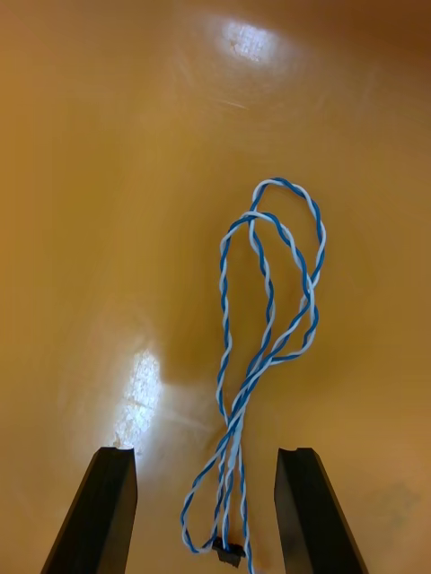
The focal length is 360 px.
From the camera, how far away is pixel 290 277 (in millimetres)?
119

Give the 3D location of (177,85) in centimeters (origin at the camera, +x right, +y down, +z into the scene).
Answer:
(-0.9, -6.2, 10.9)

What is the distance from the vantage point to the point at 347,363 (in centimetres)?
12.3

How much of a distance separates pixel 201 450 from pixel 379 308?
85mm

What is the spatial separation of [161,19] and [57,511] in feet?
0.64

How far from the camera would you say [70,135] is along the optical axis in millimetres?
116

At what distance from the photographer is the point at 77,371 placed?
0.449 feet

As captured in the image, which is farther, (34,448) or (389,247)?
(34,448)

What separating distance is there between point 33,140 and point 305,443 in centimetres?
14.5

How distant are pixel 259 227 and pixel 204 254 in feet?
0.07

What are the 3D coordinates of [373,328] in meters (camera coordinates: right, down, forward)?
(0.056, 0.014, 0.119)

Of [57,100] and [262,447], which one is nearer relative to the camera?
[57,100]

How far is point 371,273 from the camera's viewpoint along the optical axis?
0.378 feet

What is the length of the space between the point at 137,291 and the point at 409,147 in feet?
0.32

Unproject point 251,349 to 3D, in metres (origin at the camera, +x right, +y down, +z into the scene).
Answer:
(0.016, 0.022, 0.126)

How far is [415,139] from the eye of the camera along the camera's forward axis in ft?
0.34

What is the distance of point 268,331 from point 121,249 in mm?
58

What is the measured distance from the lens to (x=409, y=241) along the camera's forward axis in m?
0.11

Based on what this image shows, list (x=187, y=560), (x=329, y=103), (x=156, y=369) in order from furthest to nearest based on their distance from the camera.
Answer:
(x=187, y=560)
(x=156, y=369)
(x=329, y=103)

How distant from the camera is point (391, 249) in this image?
0.11m

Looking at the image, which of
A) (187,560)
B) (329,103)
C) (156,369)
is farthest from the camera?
(187,560)

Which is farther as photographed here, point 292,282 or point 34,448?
point 34,448

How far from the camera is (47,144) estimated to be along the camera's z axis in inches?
4.65
